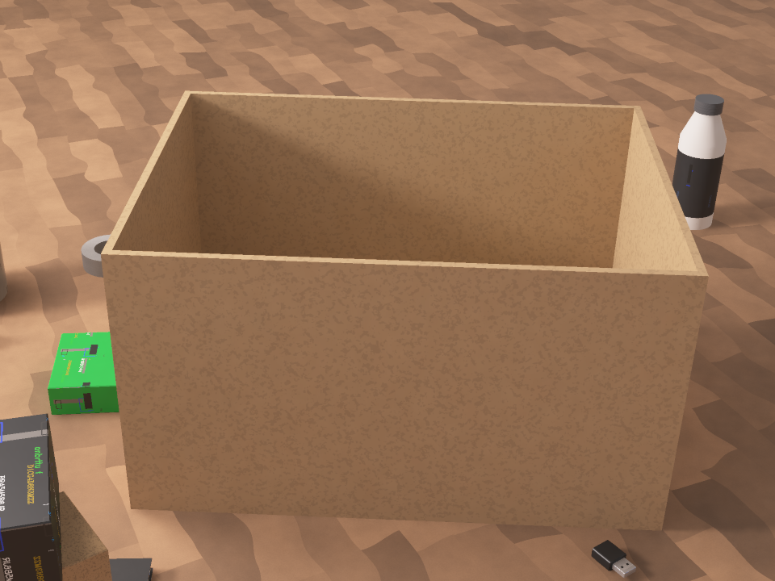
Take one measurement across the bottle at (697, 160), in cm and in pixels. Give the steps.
Real size ≈ 4.9 cm
Edges: (677, 157), (722, 165)
Apparent size = √((722 − 677)² + (165 − 157)²) = 46 px
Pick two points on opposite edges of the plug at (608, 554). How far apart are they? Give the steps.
Real size ≈ 3.1 cm
Edges: (596, 545), (631, 573)
Apparent size = √((631 − 596)² + (573 − 545)²) = 45 px
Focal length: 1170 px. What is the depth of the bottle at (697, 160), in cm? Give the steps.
Distance from the camera = focal length × real size ÷ apparent size = 1170 × 4.9 ÷ 46 = 124.6 cm
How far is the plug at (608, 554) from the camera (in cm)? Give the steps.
Distance from the camera = focal length × real size ÷ apparent size = 1170 × 3.1 ÷ 45 = 80.6 cm
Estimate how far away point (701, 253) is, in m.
1.25
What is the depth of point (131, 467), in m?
0.86
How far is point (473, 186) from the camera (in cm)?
106.1
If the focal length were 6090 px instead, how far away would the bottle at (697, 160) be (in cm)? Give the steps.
Distance from the camera = focal length × real size ÷ apparent size = 6090 × 4.9 ÷ 46 = 648.7 cm
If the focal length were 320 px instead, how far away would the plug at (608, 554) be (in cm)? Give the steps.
Distance from the camera = focal length × real size ÷ apparent size = 320 × 3.1 ÷ 45 = 22.0 cm
